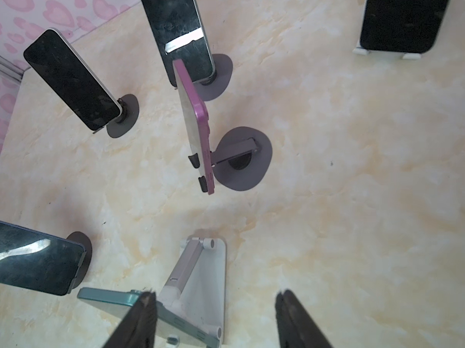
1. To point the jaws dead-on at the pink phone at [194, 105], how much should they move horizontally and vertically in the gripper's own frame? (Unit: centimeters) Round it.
1 cm to the left and 3 cm up
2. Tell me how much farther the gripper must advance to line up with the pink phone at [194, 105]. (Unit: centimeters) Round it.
13 cm
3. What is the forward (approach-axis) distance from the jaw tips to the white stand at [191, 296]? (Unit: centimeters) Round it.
15 cm
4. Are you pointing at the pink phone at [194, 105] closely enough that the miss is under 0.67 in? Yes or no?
No
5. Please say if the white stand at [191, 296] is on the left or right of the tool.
Left
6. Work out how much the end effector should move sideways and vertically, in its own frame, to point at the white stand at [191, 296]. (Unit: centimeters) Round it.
2 cm to the left and 20 cm down
